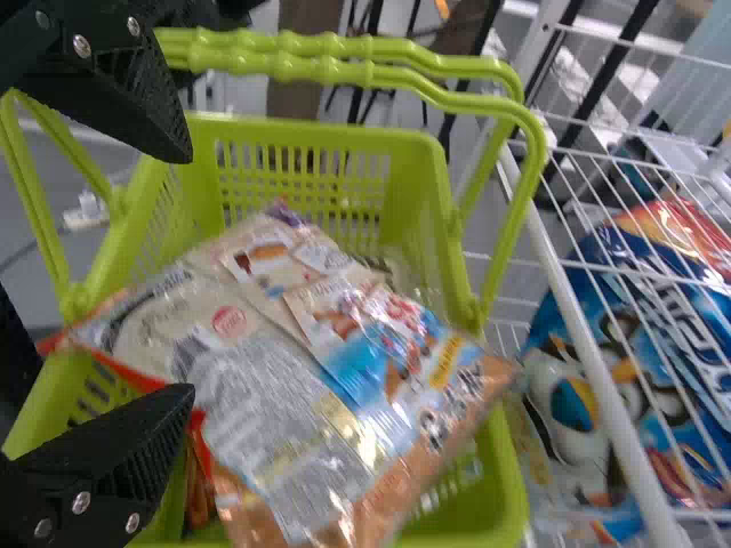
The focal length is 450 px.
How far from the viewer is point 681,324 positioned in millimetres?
368

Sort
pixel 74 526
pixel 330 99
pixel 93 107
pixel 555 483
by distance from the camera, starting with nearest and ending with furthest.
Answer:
pixel 74 526, pixel 93 107, pixel 555 483, pixel 330 99

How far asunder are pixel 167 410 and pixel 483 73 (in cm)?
20.9

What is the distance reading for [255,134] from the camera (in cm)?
39.7

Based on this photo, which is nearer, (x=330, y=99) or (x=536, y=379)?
(x=536, y=379)

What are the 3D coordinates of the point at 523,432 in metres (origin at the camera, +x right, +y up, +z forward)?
(0.158, -0.167, 0.463)

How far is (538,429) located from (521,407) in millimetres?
32

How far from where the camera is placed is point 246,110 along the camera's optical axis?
2.085 meters

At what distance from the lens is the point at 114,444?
4.73 inches

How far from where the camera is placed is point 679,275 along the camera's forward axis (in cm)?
38.7

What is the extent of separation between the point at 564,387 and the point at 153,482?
1.302 ft

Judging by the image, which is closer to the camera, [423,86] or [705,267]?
[423,86]

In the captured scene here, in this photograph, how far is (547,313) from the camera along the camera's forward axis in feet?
1.617

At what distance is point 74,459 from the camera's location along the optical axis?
110 millimetres

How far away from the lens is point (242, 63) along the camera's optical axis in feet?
0.626

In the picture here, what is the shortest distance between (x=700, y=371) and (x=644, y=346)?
4.5cm

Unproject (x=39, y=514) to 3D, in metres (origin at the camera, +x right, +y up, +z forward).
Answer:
(-0.066, -0.048, 0.089)

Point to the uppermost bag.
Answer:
(275, 377)
